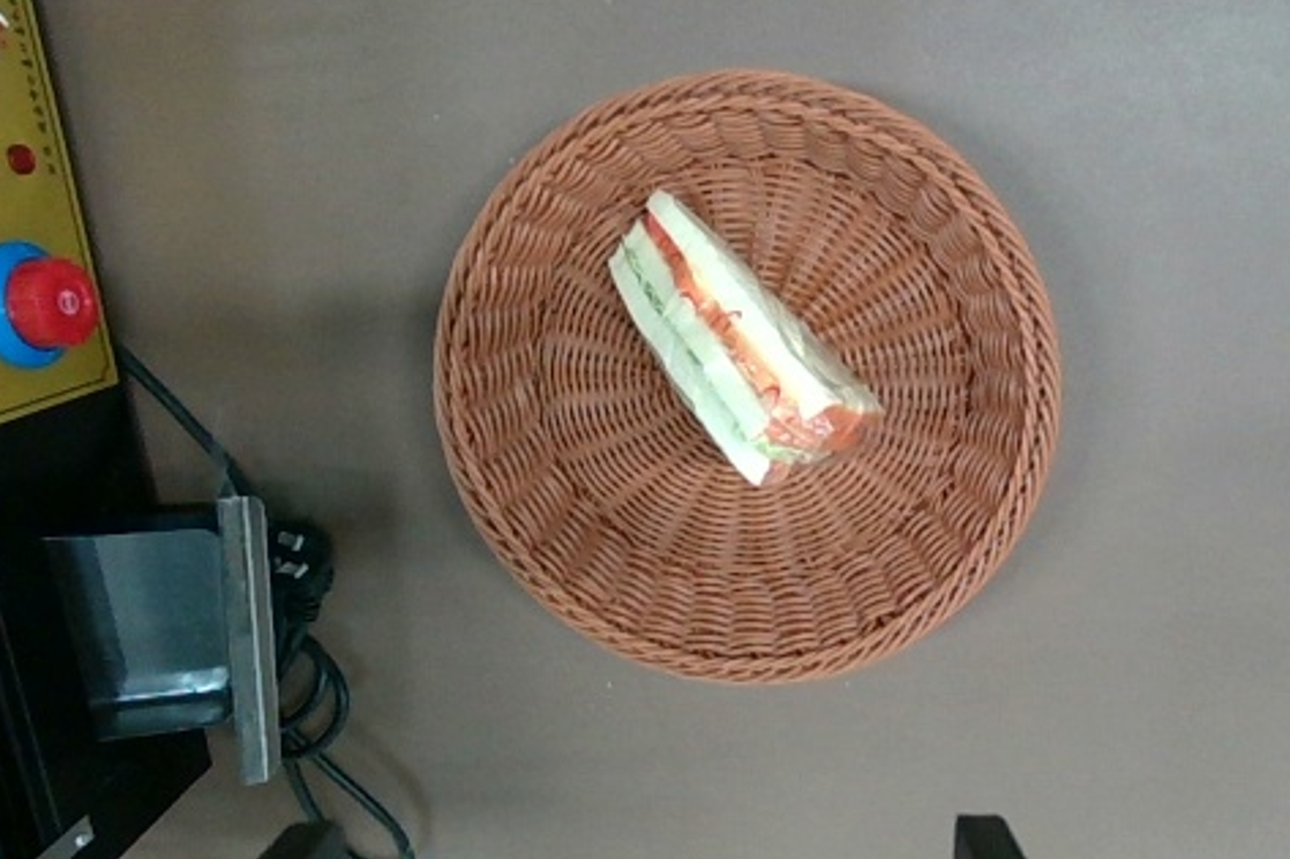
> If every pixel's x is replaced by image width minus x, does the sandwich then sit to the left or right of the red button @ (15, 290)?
left
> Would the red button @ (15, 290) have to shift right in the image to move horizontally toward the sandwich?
yes
